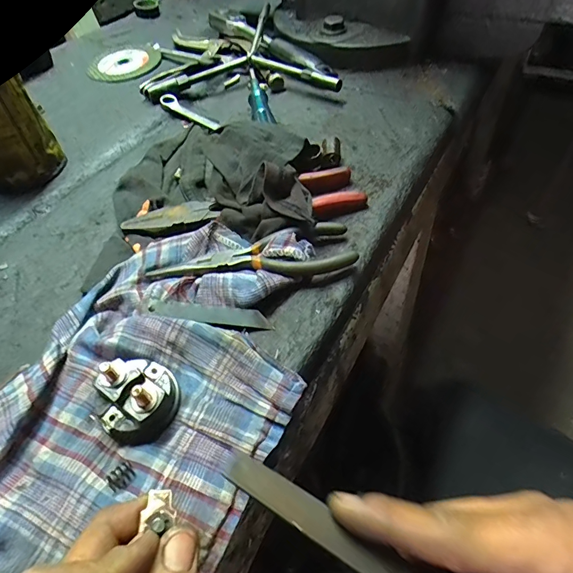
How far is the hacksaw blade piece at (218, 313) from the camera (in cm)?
27.8
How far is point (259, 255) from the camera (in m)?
0.295
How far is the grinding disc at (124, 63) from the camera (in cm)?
54.9
